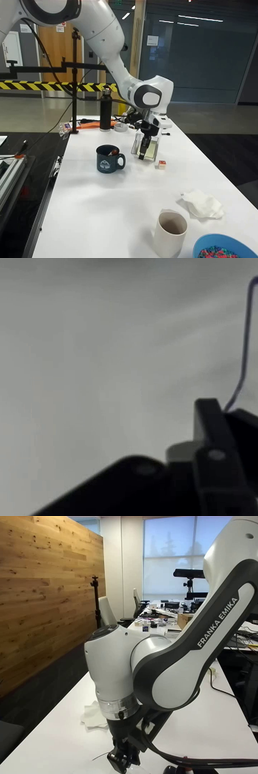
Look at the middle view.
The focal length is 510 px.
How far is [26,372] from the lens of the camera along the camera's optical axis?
0.245 meters

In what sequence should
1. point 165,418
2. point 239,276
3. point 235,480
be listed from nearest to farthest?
point 235,480
point 239,276
point 165,418

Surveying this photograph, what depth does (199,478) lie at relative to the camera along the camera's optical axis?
0.118 metres

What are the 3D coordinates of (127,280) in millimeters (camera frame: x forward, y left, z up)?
(229, 1, 48)

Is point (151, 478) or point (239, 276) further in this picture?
point (239, 276)

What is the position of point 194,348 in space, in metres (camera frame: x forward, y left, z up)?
(0.234, -0.030, 0.018)

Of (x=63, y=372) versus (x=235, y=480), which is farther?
(x=63, y=372)

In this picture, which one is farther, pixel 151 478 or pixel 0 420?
pixel 0 420

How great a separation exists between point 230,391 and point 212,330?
0.099ft

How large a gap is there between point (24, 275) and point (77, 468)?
97 millimetres

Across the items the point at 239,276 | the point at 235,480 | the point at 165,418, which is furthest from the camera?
the point at 165,418

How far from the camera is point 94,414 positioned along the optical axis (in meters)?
0.247

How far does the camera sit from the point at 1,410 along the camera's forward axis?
0.825 ft

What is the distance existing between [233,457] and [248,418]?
0.091 feet

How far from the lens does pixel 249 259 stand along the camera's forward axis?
221 millimetres

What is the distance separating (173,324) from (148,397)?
1.46 inches

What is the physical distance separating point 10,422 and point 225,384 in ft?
0.347

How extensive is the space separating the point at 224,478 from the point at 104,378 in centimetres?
13.2

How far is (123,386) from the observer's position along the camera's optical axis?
242mm

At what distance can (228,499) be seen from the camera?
102mm

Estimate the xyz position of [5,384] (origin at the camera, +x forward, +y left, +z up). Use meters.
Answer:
(0.248, 0.060, 0.001)

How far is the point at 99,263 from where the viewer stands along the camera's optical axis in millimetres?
228

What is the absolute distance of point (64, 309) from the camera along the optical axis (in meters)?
0.235
